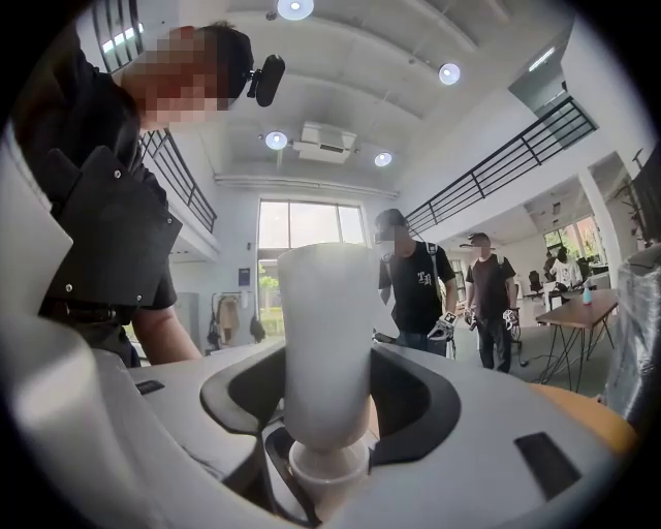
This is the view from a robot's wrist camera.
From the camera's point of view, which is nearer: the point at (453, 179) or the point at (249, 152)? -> point at (453, 179)
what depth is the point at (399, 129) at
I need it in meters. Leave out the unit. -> 4.75
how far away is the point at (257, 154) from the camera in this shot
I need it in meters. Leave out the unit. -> 5.02
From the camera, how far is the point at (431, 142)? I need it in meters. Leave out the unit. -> 4.45
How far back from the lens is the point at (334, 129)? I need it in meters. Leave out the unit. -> 4.15
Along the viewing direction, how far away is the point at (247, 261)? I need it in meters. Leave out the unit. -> 4.74
